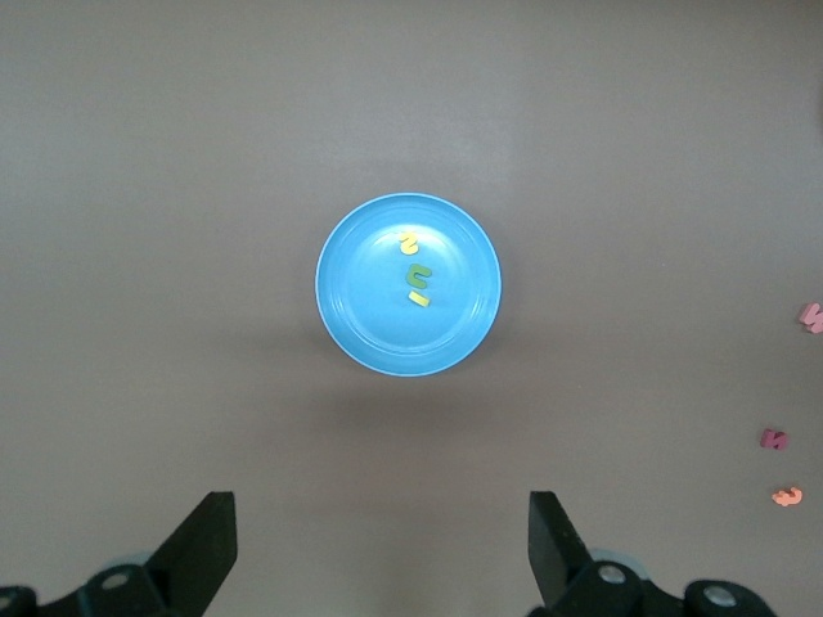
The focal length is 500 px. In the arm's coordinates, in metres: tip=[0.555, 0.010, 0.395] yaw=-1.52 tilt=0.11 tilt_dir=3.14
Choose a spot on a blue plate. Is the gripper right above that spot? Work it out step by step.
Blue plate: at (406, 283)
Going straight down, the gripper lands at: (408, 301)
Error right in the picture: about 0.000 m
Error up in the picture: about 0.019 m
Picture right, in the arm's axes = (cos(yaw), sin(yaw)) = (cos(-1.52), sin(-1.52)) = (0.051, -0.999)
Picture up, in the arm's axes = (-sin(yaw), cos(yaw)) = (0.999, 0.051)
Move = error right * picture right + error up * picture up = 0.000 * (0.051, -0.999) + 0.019 * (0.999, 0.051) = (0.019, 0.001) m
New position = tip + move = (0.555, 0.010) + (0.019, 0.001) = (0.574, 0.011) m
Length of the move = sqrt(0.019^2 + 0.001^2) = 0.019 m
Lined up (within 0.02 m)? 0.019 < 0.02, so yes
